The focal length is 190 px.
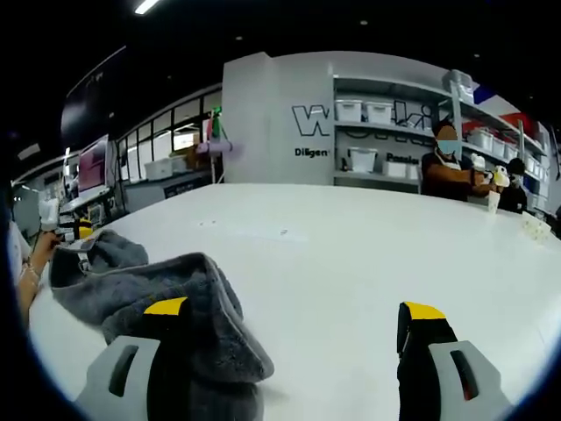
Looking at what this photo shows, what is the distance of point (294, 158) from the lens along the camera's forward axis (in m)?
2.57

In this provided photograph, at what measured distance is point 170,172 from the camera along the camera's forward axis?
77.81 inches

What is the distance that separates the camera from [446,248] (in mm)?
294

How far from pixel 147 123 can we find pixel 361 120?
5622 mm

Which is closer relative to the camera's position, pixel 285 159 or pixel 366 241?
pixel 366 241

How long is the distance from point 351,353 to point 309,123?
267.2 cm

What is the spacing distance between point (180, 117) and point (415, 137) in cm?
481.0

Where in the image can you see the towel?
(158, 289)

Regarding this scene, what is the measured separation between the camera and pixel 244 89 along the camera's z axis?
2.25m

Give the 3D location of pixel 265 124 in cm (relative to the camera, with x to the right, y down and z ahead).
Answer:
(-37.8, -136.4, 242.1)

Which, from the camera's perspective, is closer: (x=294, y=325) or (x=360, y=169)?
(x=294, y=325)

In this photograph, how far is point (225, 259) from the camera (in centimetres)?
30.2

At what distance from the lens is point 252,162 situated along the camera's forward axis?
2.63 meters

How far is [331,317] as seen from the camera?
0.605 ft

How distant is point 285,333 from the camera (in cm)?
16.5

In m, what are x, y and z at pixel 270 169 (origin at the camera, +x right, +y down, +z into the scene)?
(-0.307, -0.730, 2.654)

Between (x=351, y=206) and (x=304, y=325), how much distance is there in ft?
1.55

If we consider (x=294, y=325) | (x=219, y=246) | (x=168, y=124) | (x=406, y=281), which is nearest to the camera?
(x=294, y=325)
